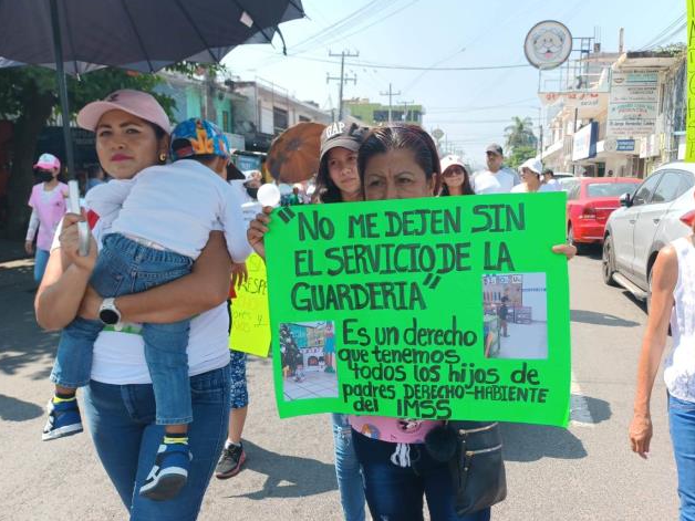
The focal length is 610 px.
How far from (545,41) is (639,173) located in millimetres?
13068

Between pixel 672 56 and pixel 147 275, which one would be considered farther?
pixel 672 56

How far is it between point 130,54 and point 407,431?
2.02 m

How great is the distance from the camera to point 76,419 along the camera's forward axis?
2186 mm

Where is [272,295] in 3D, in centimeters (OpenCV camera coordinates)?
(-25, 12, 206)

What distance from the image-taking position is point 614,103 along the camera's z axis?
86.0 ft

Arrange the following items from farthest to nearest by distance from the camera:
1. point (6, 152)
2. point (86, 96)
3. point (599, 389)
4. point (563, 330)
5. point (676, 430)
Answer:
point (6, 152) > point (86, 96) > point (599, 389) > point (676, 430) > point (563, 330)

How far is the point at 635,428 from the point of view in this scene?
2396 mm

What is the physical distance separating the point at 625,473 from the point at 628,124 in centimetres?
2602

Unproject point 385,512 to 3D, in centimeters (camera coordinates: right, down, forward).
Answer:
(12, 81, 193)

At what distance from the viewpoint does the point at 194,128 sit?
2237 mm

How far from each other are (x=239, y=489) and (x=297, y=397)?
182 centimetres

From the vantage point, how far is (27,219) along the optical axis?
18.5m

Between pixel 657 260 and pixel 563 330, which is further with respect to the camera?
pixel 657 260

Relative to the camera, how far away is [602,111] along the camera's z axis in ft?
130

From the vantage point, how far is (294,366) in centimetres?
205

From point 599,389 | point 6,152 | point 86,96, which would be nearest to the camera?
point 599,389

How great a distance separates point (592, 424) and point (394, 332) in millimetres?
3034

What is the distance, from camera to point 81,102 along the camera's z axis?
13.4m

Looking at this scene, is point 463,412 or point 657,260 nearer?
point 463,412

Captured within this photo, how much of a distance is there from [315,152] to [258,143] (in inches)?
1339

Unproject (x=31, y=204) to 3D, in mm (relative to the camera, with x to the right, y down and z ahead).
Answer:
(-4360, -776, 8564)

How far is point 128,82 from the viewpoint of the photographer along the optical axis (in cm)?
1331
